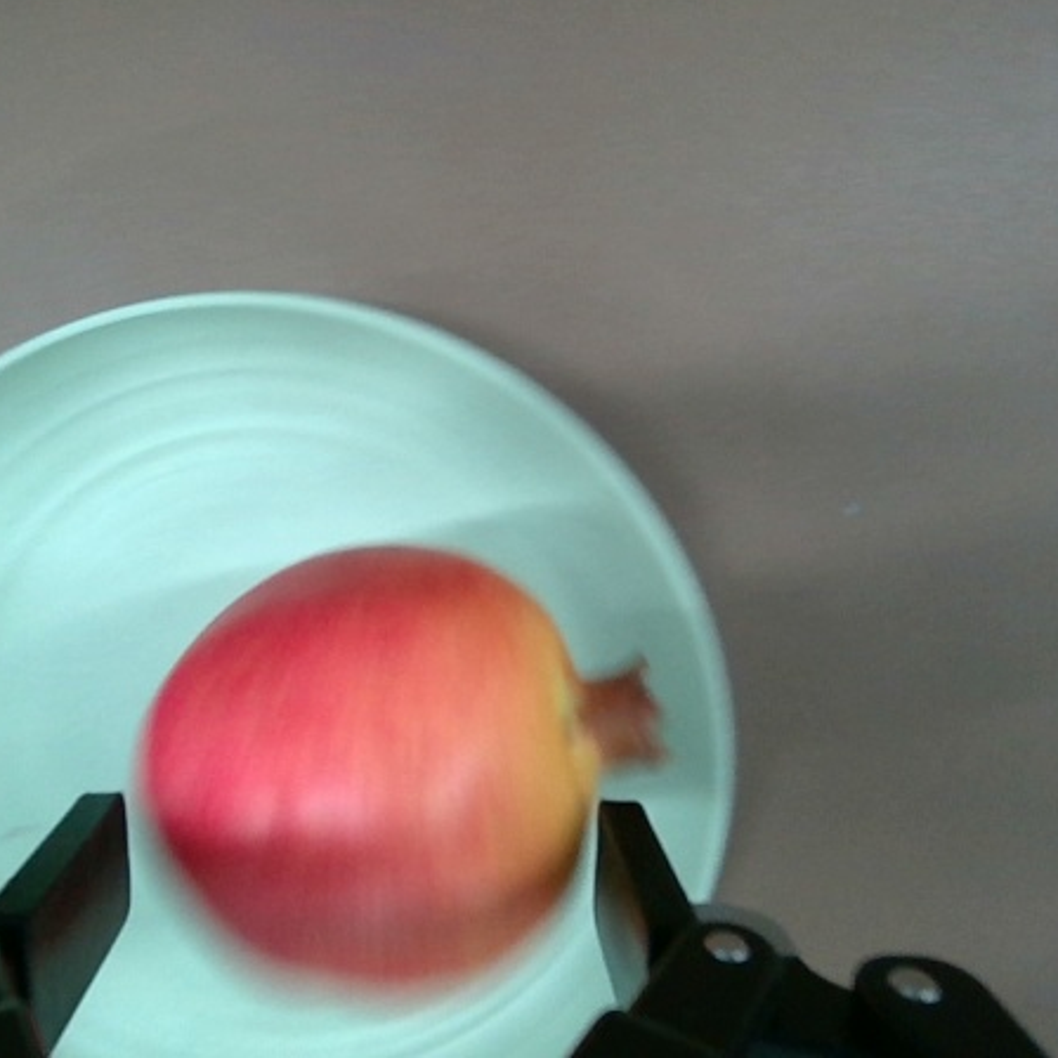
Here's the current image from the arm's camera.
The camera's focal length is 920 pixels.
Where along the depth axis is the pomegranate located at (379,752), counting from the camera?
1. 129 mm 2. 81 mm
1

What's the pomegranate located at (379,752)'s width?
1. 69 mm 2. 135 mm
1

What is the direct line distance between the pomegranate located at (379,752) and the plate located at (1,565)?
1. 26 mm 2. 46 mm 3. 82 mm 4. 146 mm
4

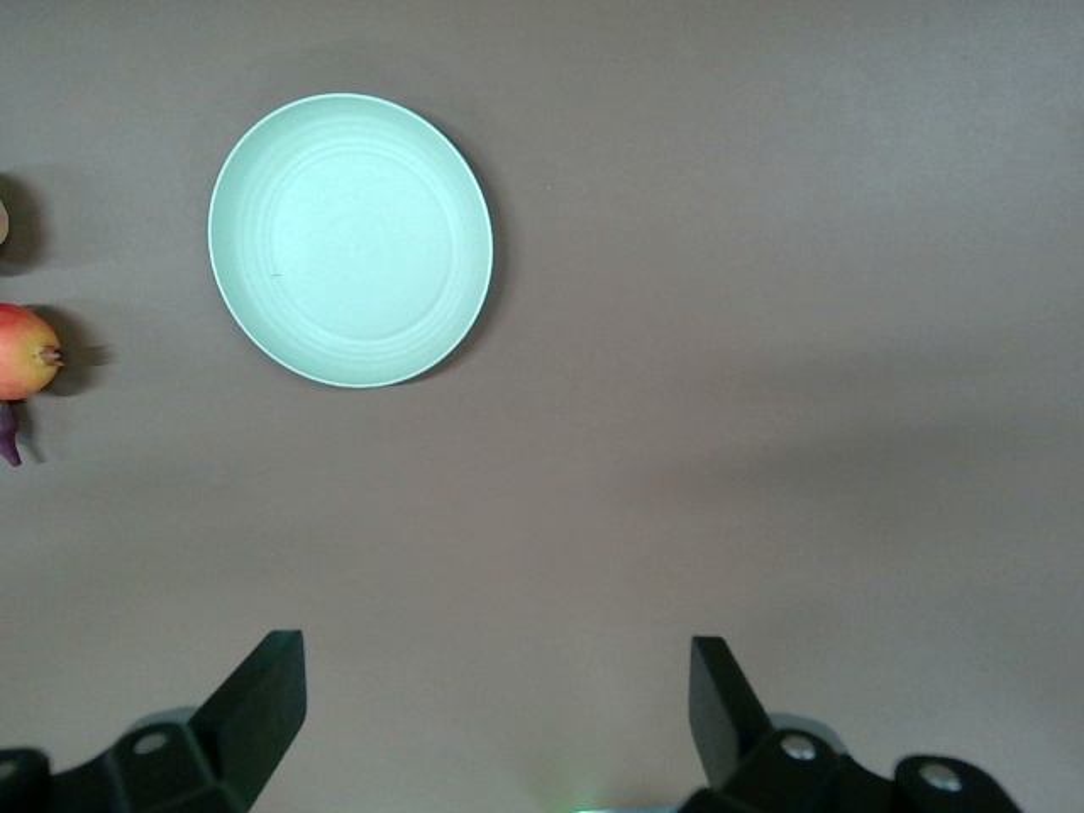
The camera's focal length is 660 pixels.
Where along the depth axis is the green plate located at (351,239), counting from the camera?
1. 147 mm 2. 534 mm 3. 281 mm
2

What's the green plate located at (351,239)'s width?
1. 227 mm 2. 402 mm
1

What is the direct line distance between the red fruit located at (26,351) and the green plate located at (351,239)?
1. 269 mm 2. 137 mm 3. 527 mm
1

